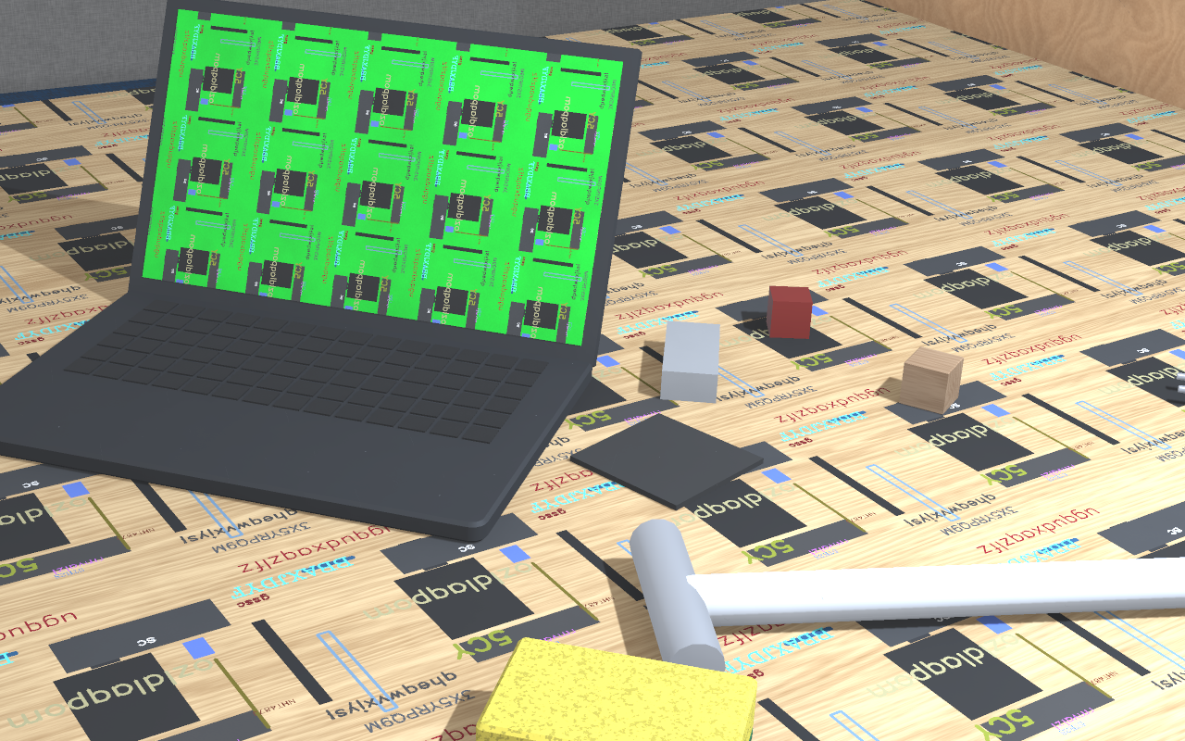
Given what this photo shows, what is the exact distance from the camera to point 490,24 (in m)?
4.307

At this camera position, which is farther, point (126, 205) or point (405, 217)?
point (126, 205)

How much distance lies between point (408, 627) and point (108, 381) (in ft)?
0.978

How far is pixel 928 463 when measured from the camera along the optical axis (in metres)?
1.016

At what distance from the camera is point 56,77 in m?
3.854

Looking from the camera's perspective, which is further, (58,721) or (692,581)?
(692,581)

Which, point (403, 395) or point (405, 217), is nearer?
point (403, 395)

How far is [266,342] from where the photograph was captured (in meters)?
1.097

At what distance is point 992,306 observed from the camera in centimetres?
122.8

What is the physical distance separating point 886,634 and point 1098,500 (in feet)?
0.643

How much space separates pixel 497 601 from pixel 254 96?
0.428 m

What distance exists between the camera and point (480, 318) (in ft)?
3.625

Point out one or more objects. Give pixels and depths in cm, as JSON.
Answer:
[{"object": "cube", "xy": [931, 380], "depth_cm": 106.8}, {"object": "block", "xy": [691, 362], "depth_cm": 108.0}]

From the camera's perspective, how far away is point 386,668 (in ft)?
2.670

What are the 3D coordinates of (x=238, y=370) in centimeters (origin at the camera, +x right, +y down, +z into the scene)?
(-21.0, 0.0, 106.0)

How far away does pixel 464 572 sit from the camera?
2.920 feet

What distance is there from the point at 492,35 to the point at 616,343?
0.208 meters

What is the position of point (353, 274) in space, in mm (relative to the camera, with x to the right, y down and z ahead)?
(-150, -60, 1124)
